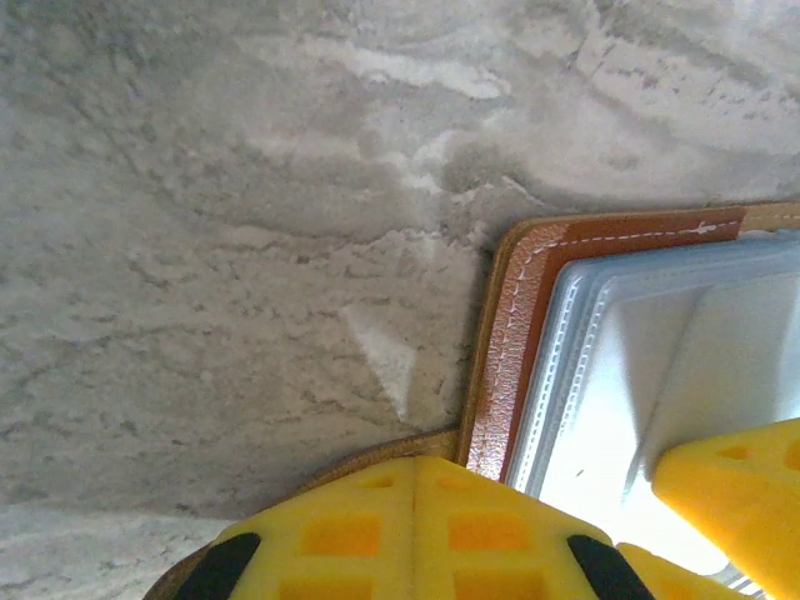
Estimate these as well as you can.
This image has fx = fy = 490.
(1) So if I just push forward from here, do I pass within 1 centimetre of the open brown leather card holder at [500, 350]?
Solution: Nope.
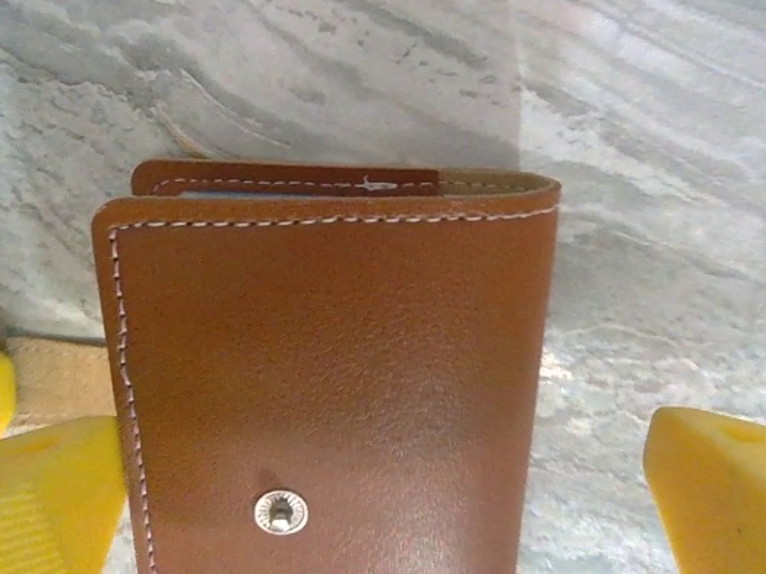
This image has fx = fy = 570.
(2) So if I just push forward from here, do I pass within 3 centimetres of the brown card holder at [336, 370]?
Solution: Yep.
